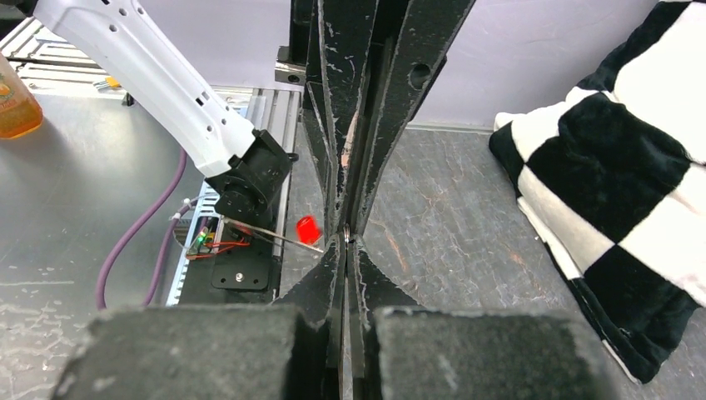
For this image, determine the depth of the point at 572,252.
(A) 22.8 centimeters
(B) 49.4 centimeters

(B)

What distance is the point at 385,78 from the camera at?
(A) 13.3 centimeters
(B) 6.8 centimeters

(A)

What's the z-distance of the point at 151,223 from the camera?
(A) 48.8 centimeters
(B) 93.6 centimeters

(A)

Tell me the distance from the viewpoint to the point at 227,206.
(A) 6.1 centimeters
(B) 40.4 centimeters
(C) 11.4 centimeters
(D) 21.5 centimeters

(B)

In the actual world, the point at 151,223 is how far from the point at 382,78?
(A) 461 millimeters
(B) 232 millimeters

(A)

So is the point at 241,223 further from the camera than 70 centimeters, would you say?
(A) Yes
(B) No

(B)

